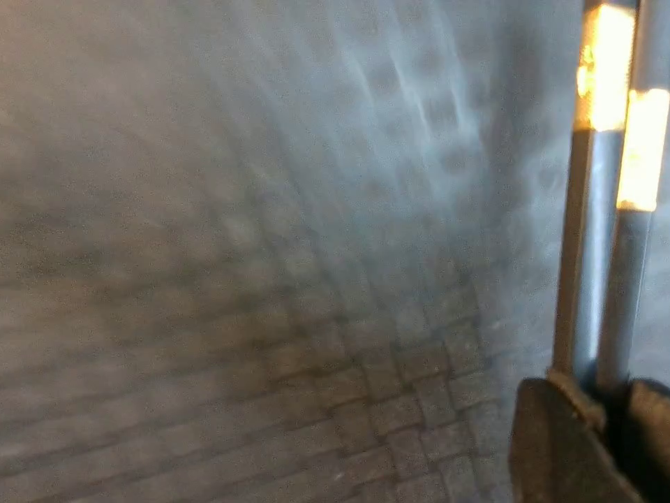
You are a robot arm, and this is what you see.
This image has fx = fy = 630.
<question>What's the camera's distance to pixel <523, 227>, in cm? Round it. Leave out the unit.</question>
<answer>17</answer>
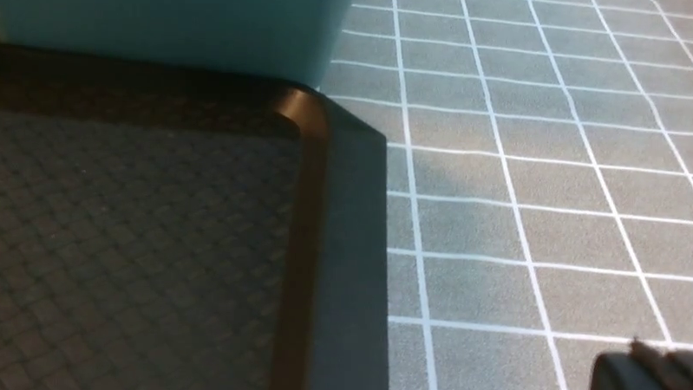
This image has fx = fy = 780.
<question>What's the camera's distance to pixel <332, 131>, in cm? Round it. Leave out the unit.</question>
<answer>35</answer>
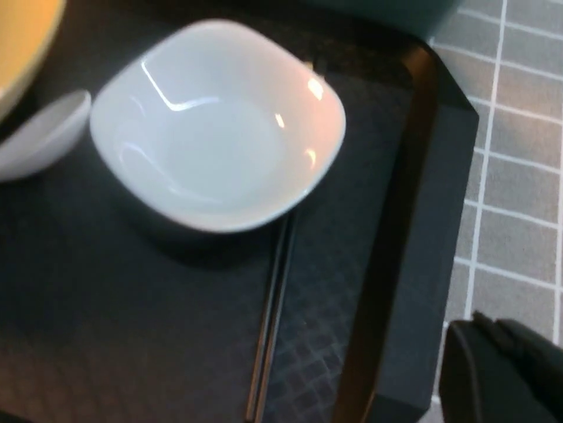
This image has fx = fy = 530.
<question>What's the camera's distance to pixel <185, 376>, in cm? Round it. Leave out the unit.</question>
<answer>27</answer>
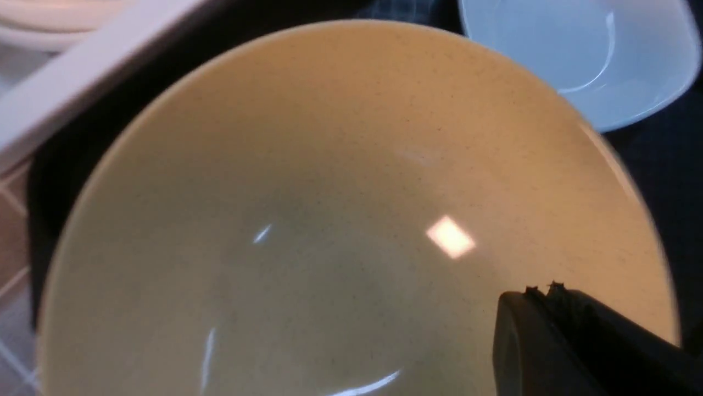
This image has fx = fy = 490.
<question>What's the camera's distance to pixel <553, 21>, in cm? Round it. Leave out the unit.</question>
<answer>30</answer>
